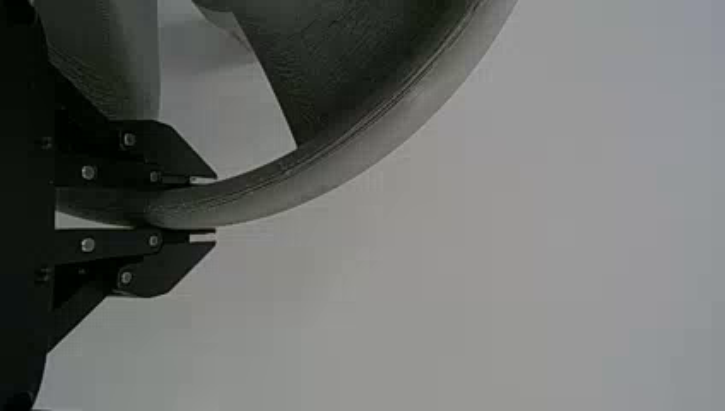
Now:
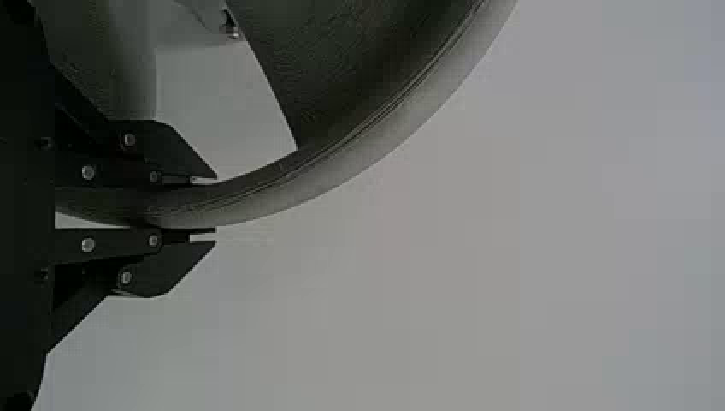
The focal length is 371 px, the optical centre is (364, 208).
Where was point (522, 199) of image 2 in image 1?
[543, 176]
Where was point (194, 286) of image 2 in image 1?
[249, 271]
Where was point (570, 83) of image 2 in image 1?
[584, 62]
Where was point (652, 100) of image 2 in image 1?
[673, 70]
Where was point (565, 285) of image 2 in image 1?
[593, 256]
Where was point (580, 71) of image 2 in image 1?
[594, 50]
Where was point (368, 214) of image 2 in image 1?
[397, 200]
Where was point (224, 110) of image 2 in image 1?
[267, 118]
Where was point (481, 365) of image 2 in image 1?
[513, 335]
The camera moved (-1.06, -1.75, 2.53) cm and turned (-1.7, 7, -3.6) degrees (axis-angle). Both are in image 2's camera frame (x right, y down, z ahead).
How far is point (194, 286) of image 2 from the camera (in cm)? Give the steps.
Same point in image 1: (249, 271)
Lens distortion: small
Without the rotation = (249, 271) rotated by (1.7, -7, 3.6) degrees = (194, 253)
Shift in y = 253 - 286 = -33 px
Pixels from centre = 253 - 208 = 45 px
Depth = (focal length * move down - pixels from centre * move ahead) / shift = (371 * (-1.75) - 45 * 2.53) / (-33) = (-649.25 - 113.85) / (-33) = -763.1 / (-33) = 23.1 cm
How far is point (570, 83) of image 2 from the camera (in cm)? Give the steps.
Same point in image 1: (584, 62)
Lens distortion: small
Without the rotation = (584, 62) rotated by (1.7, -7, 3.6) degrees = (537, 71)
Shift in x = 537 - 570 = -33 px
Pixels from centre = 537 - 364 = 173 px
Depth = (focal length * move right - pixels from centre * move ahead) / shift = (371 * (-1.06) - 173 * 2.53) / (-33) = (-393.26 - 437.69) / (-33) = -830.95 / (-33) = 25.2 cm
